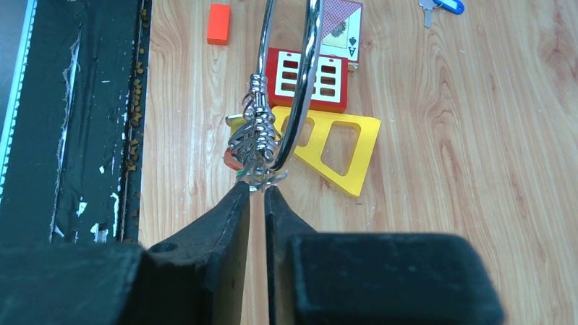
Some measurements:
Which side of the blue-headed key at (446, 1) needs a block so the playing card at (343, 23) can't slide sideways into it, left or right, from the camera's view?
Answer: Left.
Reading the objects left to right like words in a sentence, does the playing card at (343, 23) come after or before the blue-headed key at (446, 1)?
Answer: Before.
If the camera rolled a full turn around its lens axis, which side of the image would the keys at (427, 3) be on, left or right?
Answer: Right.
